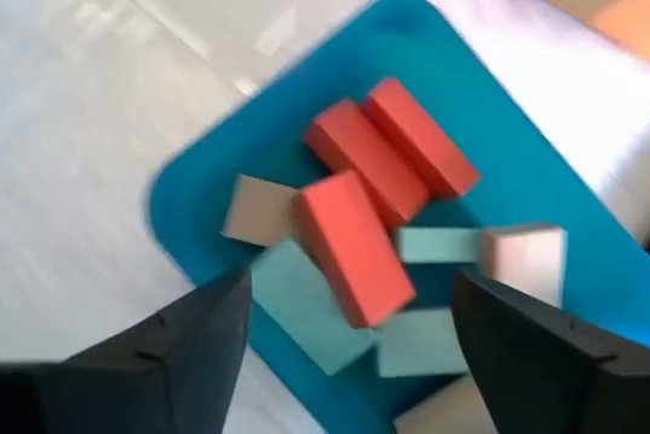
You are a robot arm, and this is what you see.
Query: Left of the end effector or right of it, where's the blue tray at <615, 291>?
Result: right
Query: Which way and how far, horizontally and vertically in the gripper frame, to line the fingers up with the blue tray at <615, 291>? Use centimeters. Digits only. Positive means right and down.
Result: 11.5, 3.1
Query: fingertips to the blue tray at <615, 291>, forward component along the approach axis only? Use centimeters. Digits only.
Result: 4.6
